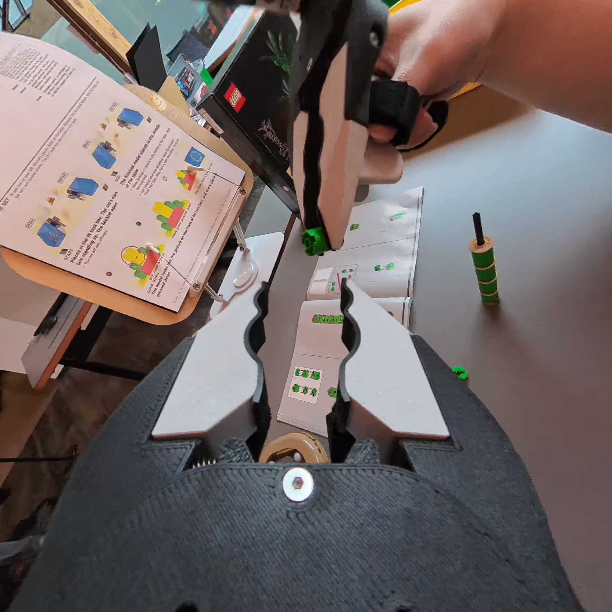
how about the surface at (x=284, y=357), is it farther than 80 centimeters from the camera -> No
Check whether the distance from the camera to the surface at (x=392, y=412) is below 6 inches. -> Yes
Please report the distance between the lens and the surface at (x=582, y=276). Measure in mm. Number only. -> 249
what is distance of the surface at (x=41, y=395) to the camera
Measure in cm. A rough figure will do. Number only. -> 353
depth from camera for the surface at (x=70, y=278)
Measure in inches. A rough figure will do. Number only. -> 14
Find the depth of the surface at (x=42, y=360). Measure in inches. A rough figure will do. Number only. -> 49
